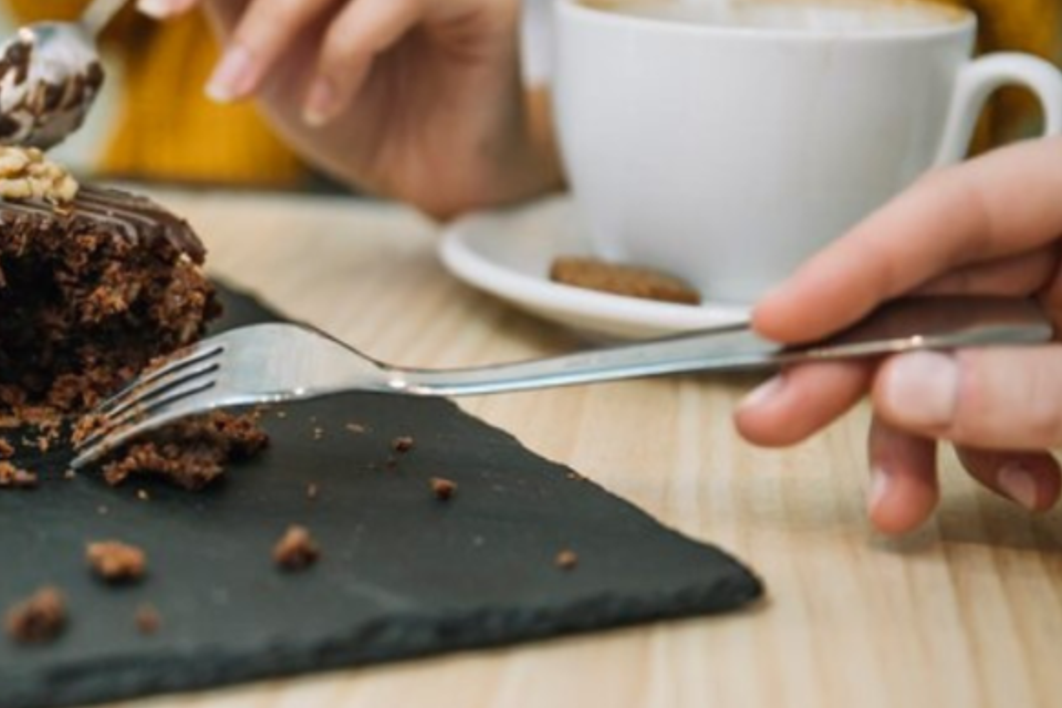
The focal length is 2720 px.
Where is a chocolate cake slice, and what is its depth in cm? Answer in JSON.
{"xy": [4, 294], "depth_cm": 54.7}
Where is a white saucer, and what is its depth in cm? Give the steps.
Location: (531, 289)
Endpoints: (446, 230), (741, 323)
Size in the image = sqrt((741 - 446)^2 + (323 - 230)^2) = 309 px
Real size: about 7.1 cm
Depth = focal length * real size / size in the image = 2720 * 7.1 / 309 = 62.5 cm
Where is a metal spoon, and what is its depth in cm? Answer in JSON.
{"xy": [66, 50], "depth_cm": 60.4}
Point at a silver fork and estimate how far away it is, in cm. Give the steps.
Location: (354, 371)
Endpoints: (101, 402), (1050, 327)
Size in the image = sqrt((1050 - 101)^2 + (402 - 327)^2) = 952 px
Real size: about 17.3 cm
Depth = focal length * real size / size in the image = 2720 * 17.3 / 952 = 49.4 cm
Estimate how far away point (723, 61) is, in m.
0.57
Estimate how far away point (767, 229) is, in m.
0.59
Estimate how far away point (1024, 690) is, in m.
0.43
